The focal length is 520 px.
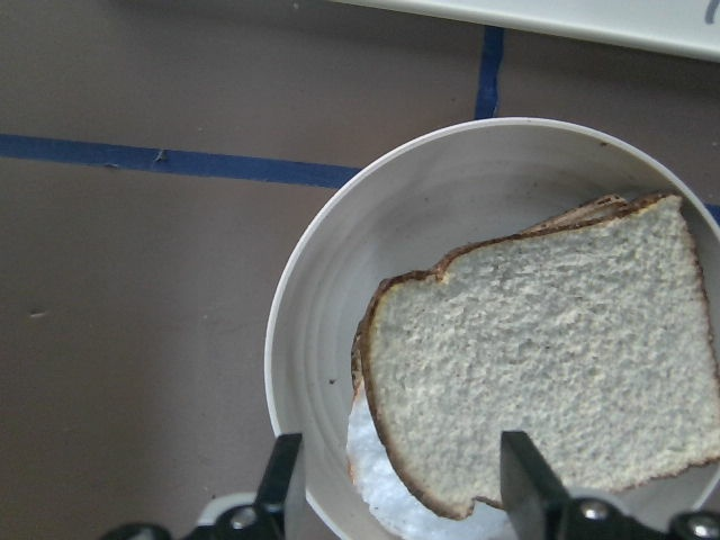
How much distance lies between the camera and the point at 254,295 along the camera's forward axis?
232mm

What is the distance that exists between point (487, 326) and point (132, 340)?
0.507ft

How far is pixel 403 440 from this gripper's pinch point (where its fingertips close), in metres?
0.031

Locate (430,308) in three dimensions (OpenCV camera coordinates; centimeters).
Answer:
(2.5, 1.4, 19.5)

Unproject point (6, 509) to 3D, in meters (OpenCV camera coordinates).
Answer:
(-0.165, 0.111, 0.240)

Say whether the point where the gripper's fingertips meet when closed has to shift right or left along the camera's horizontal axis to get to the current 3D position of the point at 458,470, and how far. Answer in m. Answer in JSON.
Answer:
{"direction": "right", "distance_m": 0.024}

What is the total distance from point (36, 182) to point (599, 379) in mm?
246

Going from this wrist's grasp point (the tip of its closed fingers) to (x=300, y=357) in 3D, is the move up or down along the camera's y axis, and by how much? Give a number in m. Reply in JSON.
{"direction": "up", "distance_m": 0.020}

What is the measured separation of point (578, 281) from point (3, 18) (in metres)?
0.261

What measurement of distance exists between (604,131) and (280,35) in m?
0.146

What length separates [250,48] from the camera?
0.733ft

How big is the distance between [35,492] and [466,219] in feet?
0.762

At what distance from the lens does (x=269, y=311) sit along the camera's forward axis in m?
0.233

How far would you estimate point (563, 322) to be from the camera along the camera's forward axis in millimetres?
198

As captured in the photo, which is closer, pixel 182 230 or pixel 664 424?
pixel 664 424

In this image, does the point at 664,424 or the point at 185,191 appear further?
the point at 185,191

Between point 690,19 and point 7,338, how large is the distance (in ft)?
1.082

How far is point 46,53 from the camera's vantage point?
0.222 meters

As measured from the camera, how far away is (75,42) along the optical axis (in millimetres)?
222

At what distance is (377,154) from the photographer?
229mm

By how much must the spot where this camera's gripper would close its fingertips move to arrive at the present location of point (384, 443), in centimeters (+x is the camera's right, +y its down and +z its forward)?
(-0.4, 0.6, 3.0)

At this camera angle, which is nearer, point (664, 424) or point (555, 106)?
point (664, 424)

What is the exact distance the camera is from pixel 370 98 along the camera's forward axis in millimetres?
226

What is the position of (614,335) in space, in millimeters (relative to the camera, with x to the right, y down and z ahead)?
(95, 25, 198)

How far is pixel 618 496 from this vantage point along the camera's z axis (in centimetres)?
24.3
